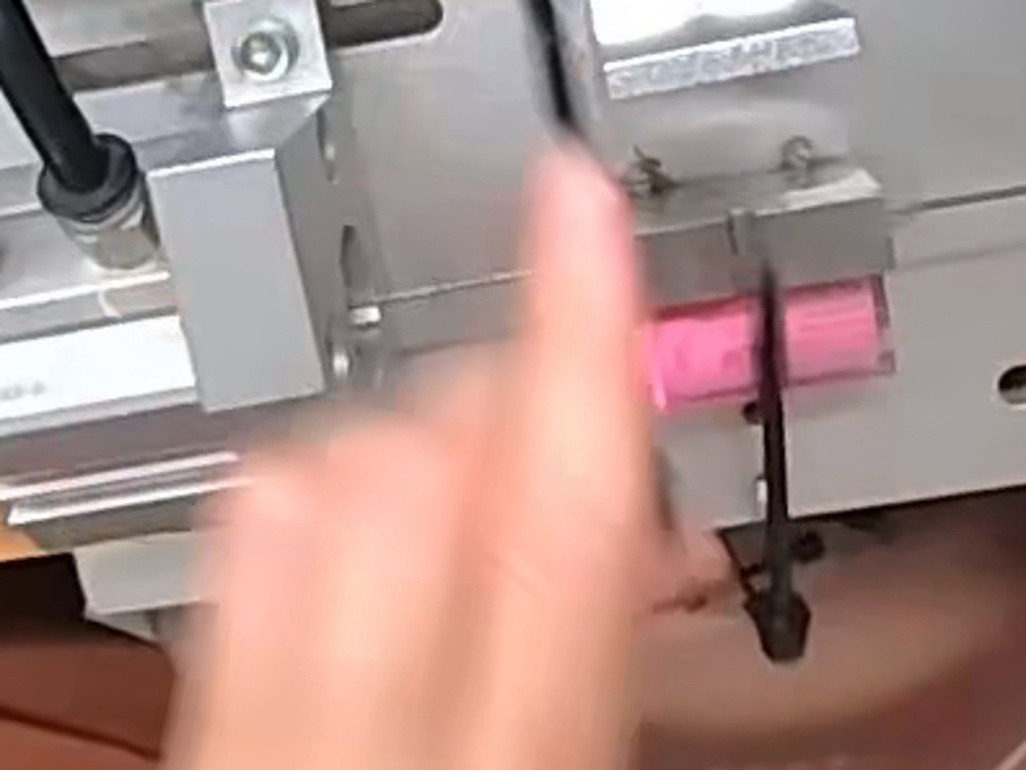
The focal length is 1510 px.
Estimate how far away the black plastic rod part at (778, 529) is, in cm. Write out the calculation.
Edges: (760, 278), (791, 665)
Real span ≈ 7.1 cm
Span in the image = √((791 − 760)² + (665 − 278)²) = 388 px
Depth = focal length × real span / span in the image = 1510 × 7.1 / 388 = 27.6 cm
